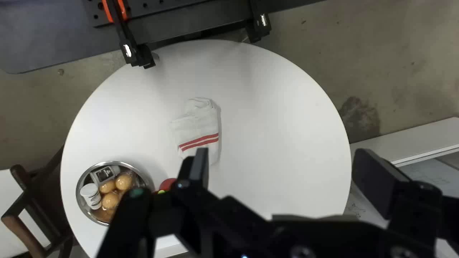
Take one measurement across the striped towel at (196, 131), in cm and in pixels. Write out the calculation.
Physical span ~ 14.3 cm
Edge pixels: (171, 131), (221, 131)
Span in the image = 221 - 171 = 50 px
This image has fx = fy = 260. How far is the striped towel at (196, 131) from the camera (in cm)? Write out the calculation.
Depth = focal length * physical span / span in the image = 260 * 14.3 / 50 = 74.4 cm
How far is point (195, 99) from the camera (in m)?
0.75
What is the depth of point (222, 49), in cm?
72.3
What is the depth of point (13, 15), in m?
0.55
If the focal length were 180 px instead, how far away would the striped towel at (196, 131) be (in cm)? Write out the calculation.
Depth = focal length * physical span / span in the image = 180 * 14.3 / 50 = 51.5 cm
